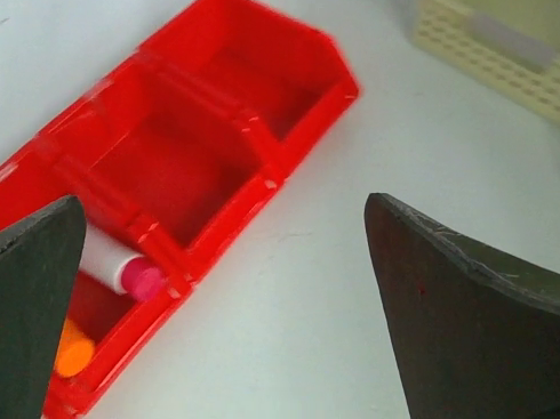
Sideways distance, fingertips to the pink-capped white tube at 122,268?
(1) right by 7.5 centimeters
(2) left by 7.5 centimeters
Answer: 2
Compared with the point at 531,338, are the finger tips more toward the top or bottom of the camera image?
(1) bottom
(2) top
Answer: 2
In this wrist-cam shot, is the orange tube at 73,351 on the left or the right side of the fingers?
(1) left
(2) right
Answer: 1
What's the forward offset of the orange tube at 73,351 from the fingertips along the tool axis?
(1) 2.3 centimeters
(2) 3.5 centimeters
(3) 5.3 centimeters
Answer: 1
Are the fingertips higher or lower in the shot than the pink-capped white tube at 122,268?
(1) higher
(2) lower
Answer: 1
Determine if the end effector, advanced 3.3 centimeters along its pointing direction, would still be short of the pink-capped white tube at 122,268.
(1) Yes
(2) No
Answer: 1
